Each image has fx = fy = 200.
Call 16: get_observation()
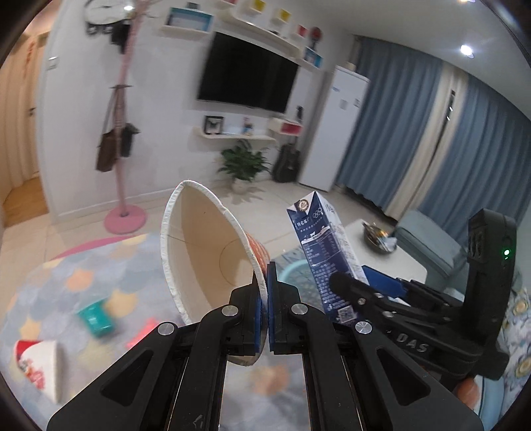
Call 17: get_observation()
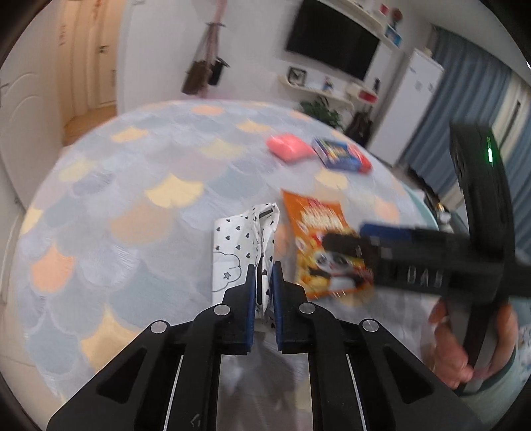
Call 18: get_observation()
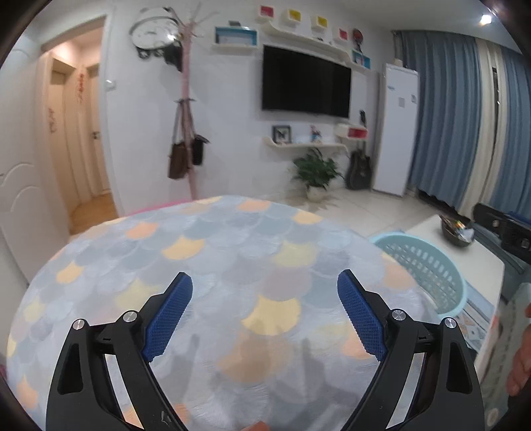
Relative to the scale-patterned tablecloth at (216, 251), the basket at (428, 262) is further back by 0.14 metres.
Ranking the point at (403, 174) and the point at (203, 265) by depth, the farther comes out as the point at (403, 174).
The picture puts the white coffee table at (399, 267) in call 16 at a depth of 1.06 metres.
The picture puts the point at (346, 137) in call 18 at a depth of 1.96 metres.
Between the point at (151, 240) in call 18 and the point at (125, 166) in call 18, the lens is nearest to the point at (151, 240) in call 18.
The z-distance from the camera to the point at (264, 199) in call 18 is 2.03 metres.
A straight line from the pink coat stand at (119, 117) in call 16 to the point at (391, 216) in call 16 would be 3.09 metres long.
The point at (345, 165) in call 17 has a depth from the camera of 0.28 metres.
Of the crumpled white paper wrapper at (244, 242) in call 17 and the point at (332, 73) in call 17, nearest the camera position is the crumpled white paper wrapper at (244, 242) in call 17.
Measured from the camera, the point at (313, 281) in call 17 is 0.15 metres away.
